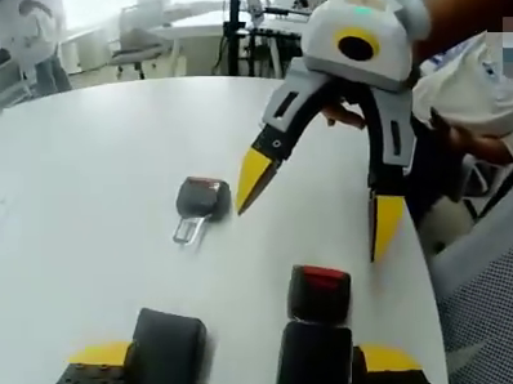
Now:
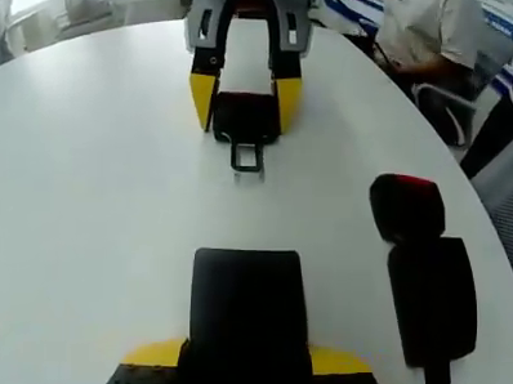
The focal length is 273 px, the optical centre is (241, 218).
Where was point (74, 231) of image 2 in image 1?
[80, 273]
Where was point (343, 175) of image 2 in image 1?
[277, 258]
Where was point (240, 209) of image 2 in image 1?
[186, 278]
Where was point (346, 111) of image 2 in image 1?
[311, 192]
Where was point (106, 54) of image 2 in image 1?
[133, 113]
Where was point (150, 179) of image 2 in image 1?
[134, 245]
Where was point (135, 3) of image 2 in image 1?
[184, 38]
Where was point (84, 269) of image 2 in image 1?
[82, 299]
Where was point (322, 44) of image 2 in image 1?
hidden
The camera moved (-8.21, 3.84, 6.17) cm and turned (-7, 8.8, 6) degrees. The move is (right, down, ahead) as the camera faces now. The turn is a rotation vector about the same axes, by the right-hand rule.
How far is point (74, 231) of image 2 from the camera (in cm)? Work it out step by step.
Same point in image 1: (80, 273)
Lens distortion: too large to triangulate
Depth ≈ 15.8 cm
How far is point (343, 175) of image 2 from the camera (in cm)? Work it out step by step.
Same point in image 1: (277, 258)
Lens distortion: too large to triangulate
Depth ≈ 20.0 cm
